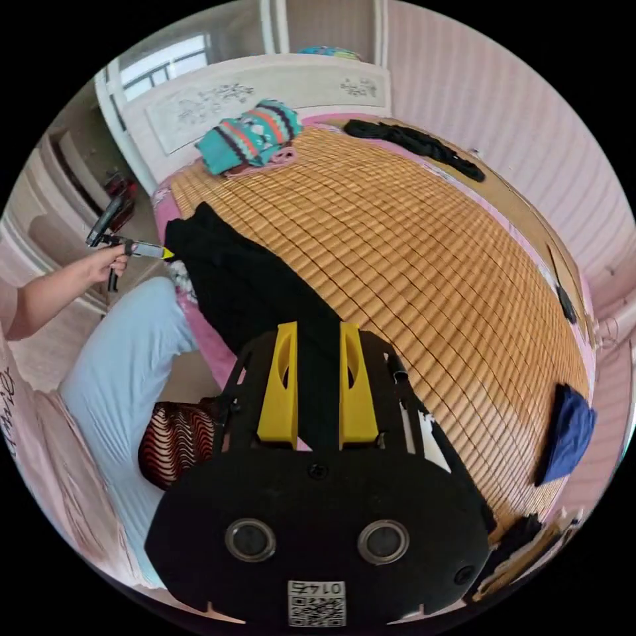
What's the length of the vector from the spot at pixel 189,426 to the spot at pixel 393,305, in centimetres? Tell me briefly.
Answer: Roughly 55.5 cm.
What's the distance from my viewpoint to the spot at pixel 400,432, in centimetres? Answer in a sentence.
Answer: The depth is 5.8 cm.
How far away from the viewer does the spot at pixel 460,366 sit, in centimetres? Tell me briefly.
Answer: Looks like 27.8 cm.
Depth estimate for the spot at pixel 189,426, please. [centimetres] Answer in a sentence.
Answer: That's 36.3 cm.
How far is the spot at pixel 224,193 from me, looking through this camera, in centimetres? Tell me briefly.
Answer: Somewhere near 46.1 cm.
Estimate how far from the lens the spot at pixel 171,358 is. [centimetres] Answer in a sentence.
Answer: The depth is 35.0 cm.
